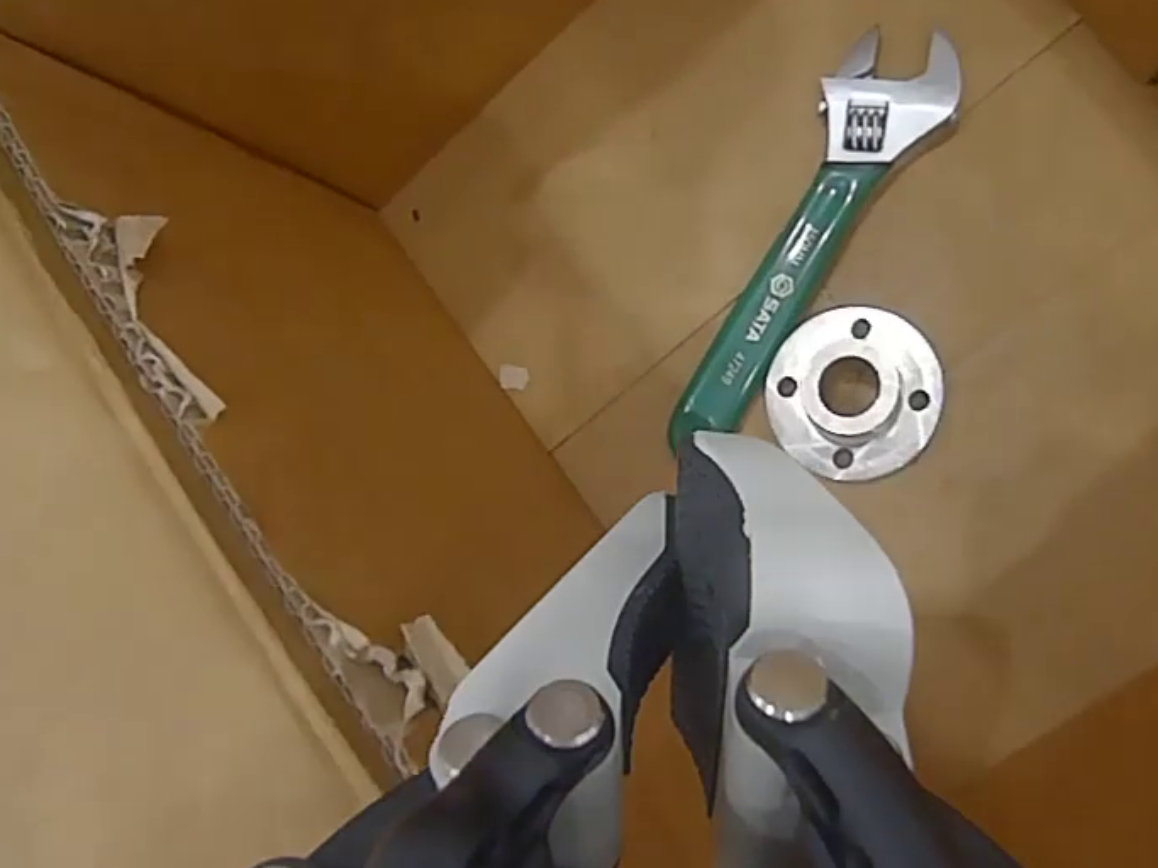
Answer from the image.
The round metal flange at (857, 383) has a width of 5.7 cm.
The range from the camera to the handle is 25.6 cm.
Relative to the camera, the green-handled wrench sits at a depth of 24.9 cm.
The range from the camera to the round metal flange at (857, 383) is 26.3 cm.
